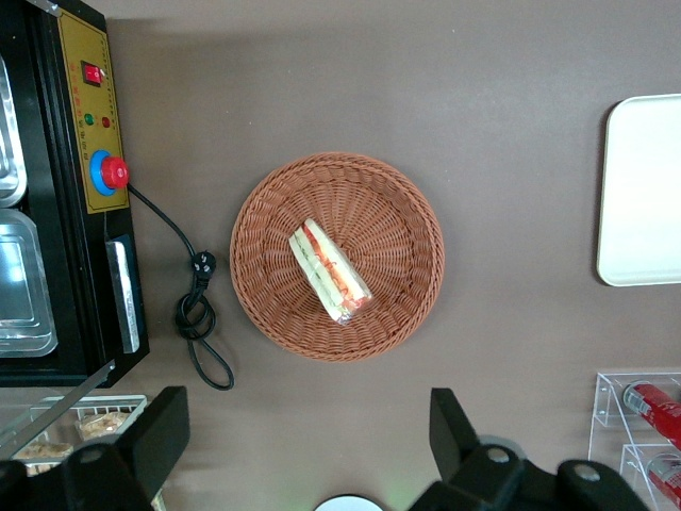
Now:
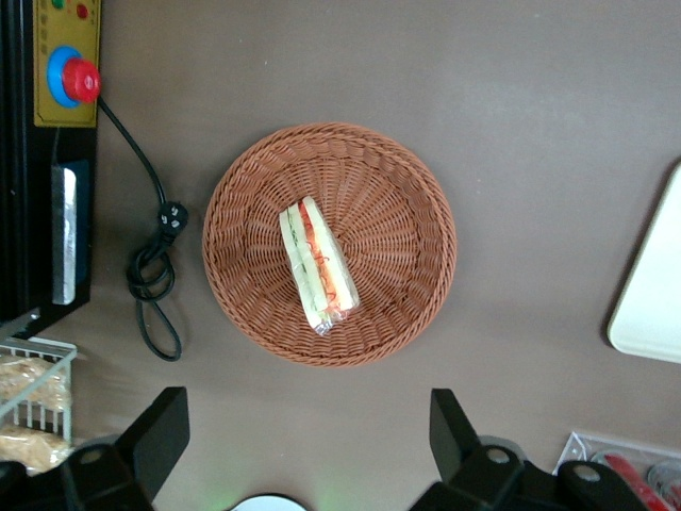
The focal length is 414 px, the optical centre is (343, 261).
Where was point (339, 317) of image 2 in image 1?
[355, 306]
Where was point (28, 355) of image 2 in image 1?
[108, 410]
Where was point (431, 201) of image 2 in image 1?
[408, 196]
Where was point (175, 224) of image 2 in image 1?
[206, 268]
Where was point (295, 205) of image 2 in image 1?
[299, 229]
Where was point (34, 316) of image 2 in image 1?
[111, 367]
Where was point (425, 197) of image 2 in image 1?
[402, 195]
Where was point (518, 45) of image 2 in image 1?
[446, 56]
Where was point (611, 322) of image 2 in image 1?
[598, 262]
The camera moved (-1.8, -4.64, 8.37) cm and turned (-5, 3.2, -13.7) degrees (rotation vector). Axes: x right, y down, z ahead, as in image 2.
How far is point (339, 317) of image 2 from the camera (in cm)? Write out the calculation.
Same point in image 1: (355, 306)
Lens distortion: small
Without the rotation = (355, 306) rotated by (5, -3.2, 13.7) degrees = (325, 269)
Disparity in y = 269 - 317 = -48 px
Pixels from centre = 269 - 261 = 8 px
Depth = (focal length * move down - pixels from centre * move ahead) / disparity = (414 * (-4.64) - 8 * 8.37) / (-48) = (-1920.96 - 66.96) / (-48) = -1987.92 / (-48) = 41.4 cm
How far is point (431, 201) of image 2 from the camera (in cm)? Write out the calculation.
Same point in image 1: (408, 196)
Lens distortion: small
Without the rotation = (408, 196) rotated by (5, -3.2, 13.7) degrees = (403, 174)
Disparity in x = 403 - 431 = -28 px
Pixels from centre = 403 - 343 = 60 px
Depth = (focal length * move right - pixels from centre * move ahead) / disparity = (414 * (-1.8) - 60 * 8.37) / (-28) = (-745.2 - 502.2) / (-28) = -1247.4 / (-28) = 44.6 cm
